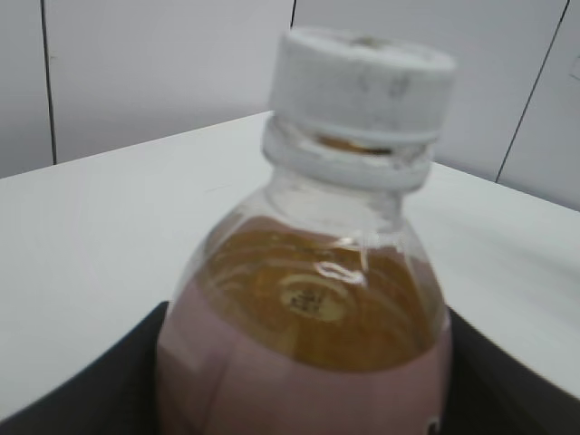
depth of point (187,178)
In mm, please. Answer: 511 millimetres
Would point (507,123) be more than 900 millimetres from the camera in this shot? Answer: no
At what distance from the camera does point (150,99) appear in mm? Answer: 642 millimetres
